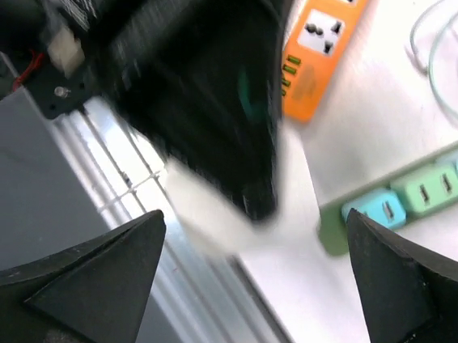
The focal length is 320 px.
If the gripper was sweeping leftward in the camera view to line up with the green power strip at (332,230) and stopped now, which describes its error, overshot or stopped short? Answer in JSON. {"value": "overshot"}
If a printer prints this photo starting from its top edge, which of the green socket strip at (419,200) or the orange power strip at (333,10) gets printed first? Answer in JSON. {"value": "the orange power strip"}
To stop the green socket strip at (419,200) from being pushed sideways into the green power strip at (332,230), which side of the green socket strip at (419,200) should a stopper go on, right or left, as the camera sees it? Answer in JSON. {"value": "left"}
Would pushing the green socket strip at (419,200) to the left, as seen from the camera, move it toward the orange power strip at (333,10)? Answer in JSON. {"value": "yes"}
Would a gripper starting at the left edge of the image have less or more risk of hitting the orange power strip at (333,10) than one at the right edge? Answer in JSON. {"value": "less"}
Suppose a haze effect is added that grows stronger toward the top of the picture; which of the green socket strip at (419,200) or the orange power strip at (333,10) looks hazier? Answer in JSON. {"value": "the orange power strip"}
